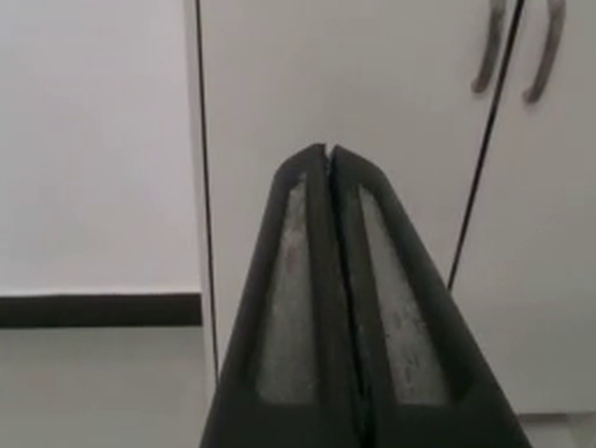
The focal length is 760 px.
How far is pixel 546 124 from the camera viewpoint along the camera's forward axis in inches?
27.67

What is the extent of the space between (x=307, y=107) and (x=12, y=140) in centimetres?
53.6

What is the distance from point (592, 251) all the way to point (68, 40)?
657 mm

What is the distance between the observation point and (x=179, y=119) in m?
1.020

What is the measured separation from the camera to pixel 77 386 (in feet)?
3.933

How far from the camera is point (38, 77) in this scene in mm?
959

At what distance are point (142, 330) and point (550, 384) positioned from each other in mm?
650

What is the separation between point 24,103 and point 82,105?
7.6 centimetres

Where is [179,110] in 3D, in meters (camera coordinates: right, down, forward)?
(-0.159, -0.151, 1.006)

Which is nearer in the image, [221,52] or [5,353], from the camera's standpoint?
[221,52]

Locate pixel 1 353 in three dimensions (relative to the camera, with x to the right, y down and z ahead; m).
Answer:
(-0.487, 0.212, 1.234)

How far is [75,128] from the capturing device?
1.015m

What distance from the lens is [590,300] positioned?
886 mm

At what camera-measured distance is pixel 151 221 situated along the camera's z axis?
1.137m

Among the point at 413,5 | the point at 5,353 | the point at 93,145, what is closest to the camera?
the point at 413,5

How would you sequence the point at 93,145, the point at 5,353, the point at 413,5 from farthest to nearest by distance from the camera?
the point at 5,353, the point at 93,145, the point at 413,5

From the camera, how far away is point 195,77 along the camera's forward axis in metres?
0.606

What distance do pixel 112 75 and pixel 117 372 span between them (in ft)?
1.647

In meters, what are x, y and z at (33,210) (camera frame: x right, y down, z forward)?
(-0.390, -0.021, 1.107)

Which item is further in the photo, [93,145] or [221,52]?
[93,145]

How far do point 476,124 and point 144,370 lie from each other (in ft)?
2.450

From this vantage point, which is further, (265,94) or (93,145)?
(93,145)

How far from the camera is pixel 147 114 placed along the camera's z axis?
1.009 meters
